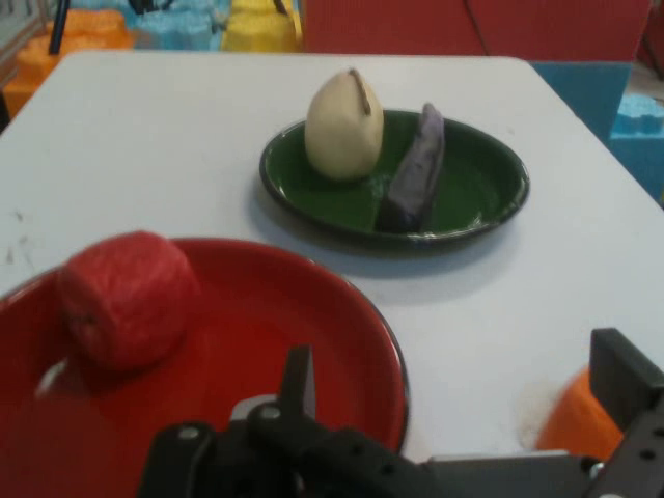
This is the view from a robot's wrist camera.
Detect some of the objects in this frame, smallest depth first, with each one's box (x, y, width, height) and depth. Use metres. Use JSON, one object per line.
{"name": "orange round object", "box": [536, 368, 86, 93], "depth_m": 0.308}
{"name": "red plate", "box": [0, 240, 408, 258], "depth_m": 0.334}
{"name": "purple toy eggplant", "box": [376, 103, 69, 130], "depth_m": 0.462}
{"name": "beige toy pear", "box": [305, 70, 79, 112], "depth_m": 0.511}
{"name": "green plate", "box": [260, 110, 269, 135], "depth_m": 0.553}
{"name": "blue plastic block", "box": [136, 11, 77, 40], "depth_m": 1.037}
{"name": "yellow plastic block", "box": [222, 11, 79, 42], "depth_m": 1.065}
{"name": "blue plastic block", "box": [532, 62, 99, 81], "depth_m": 1.161}
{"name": "blue plastic block", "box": [613, 94, 51, 41], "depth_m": 1.237}

